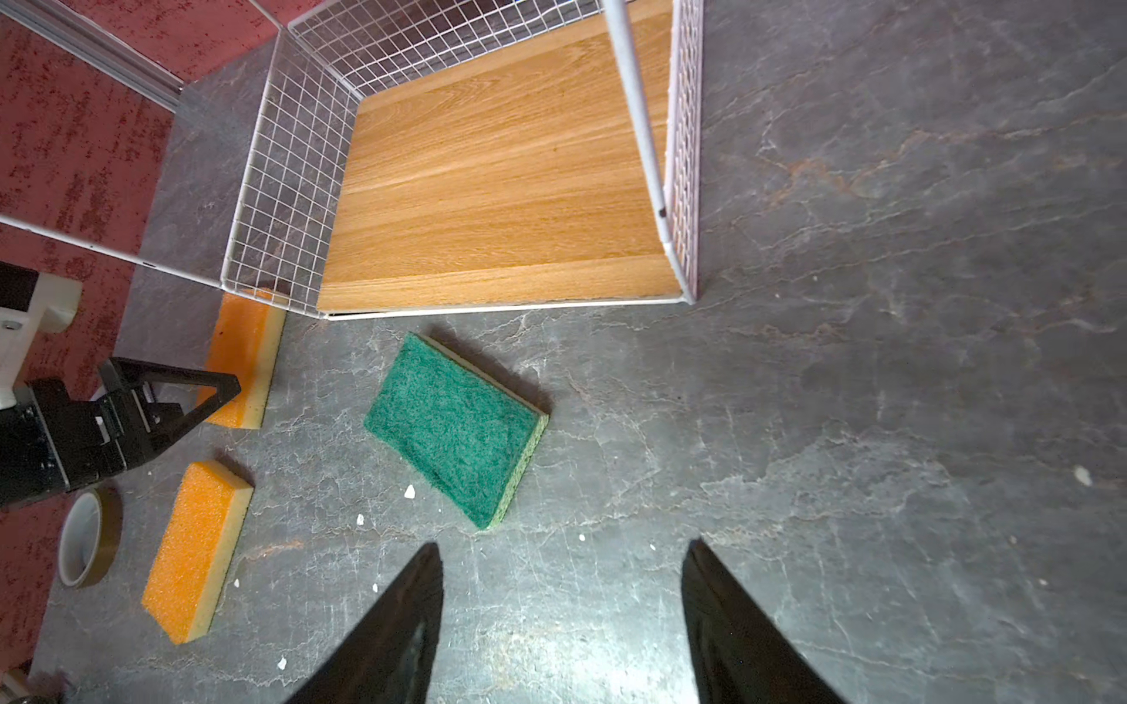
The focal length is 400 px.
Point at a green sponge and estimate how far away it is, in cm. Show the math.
Position in the image: (454, 427)
Edge pixels: (422, 475), (489, 376)
Size in pixels = sqrt((489 - 422)^2 + (475 - 376)^2) = 120 px
Actual size: about 7.2 cm
Distance = focal length * actual size / size in pixels = 400 * 7.2 / 120 = 24.0 cm
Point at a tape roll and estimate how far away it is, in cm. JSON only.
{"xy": [88, 535], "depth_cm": 42.4}
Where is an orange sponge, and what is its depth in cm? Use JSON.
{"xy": [244, 359], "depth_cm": 34.7}
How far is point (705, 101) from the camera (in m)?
0.239
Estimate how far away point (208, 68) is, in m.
0.581
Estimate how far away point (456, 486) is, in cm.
23.4
